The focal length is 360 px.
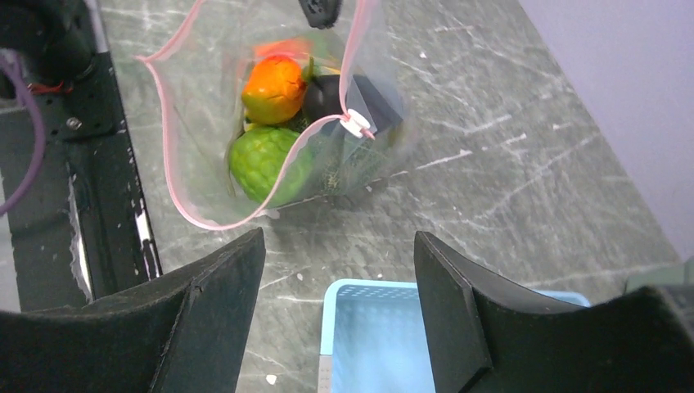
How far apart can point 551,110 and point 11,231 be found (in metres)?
0.74

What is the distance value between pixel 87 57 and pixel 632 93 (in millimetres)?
770

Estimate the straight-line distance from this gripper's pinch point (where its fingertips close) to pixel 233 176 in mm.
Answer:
197

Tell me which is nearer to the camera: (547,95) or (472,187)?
(472,187)

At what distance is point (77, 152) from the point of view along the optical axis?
15.21 inches

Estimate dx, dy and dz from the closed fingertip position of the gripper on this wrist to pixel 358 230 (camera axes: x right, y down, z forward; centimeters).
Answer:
(1.2, 2.5, 29.0)

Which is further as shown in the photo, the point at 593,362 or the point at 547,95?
the point at 547,95

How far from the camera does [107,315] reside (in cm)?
6.0

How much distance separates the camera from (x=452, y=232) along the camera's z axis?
0.47 meters

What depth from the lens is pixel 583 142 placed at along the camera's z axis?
0.59 meters

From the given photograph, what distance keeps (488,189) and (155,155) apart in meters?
0.44

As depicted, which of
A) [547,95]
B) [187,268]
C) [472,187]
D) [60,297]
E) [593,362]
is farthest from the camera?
[547,95]

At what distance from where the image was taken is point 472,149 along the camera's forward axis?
1.734ft

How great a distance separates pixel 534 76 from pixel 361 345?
539 millimetres

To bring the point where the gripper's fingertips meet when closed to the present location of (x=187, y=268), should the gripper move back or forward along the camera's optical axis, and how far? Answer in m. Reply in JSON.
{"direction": "back", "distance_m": 0.048}

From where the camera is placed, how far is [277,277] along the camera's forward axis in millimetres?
396

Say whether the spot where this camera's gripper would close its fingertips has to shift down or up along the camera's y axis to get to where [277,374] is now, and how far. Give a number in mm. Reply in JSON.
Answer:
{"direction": "down", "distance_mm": 166}

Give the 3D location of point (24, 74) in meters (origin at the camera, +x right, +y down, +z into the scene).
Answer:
(-0.362, -0.132, 0.387)

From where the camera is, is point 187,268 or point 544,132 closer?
point 187,268

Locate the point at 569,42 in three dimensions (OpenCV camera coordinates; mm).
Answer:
(386, -271, 628)

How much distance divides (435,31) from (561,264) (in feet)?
1.37

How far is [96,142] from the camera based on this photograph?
397mm

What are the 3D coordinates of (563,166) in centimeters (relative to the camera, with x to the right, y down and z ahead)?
(33.5, -4.5, 56.3)

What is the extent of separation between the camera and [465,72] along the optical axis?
58.2 centimetres

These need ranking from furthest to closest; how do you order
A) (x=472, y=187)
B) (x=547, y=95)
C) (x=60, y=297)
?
(x=547, y=95) > (x=472, y=187) > (x=60, y=297)

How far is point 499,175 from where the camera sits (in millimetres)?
524

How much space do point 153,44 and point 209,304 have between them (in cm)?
48.5
